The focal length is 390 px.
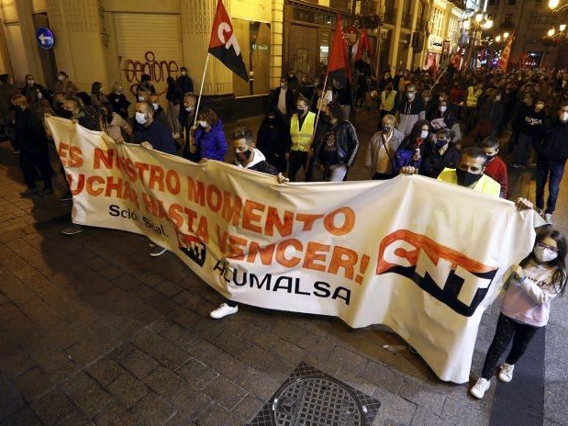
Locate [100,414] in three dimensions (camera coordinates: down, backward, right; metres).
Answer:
(1.51, -3.01, -1.36)

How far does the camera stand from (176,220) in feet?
14.9

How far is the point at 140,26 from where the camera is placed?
42.6ft

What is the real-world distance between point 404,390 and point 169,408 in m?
1.87

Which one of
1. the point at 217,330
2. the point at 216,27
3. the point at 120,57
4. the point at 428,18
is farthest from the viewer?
the point at 428,18

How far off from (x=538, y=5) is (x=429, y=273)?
225 ft

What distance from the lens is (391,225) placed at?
323 centimetres

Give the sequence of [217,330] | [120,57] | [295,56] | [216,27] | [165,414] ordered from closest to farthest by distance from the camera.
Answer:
1. [165,414]
2. [217,330]
3. [216,27]
4. [120,57]
5. [295,56]

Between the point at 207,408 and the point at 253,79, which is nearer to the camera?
the point at 207,408

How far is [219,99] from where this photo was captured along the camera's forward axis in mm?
13375

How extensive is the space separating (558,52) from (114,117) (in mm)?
67423

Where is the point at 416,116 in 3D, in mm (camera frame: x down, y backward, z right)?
(-2464, -9631, 3371)

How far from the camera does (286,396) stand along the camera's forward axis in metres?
3.11

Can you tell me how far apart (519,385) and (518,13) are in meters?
69.4

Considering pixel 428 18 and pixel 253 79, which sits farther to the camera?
pixel 428 18

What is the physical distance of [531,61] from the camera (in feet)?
177

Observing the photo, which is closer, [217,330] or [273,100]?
[217,330]

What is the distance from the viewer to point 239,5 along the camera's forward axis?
13.5 m

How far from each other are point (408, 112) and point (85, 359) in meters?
8.70

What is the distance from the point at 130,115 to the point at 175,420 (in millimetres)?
12423

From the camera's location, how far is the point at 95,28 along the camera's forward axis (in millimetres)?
12737

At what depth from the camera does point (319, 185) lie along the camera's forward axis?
341 centimetres

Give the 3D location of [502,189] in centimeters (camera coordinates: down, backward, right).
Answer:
(-28, -443, 260)
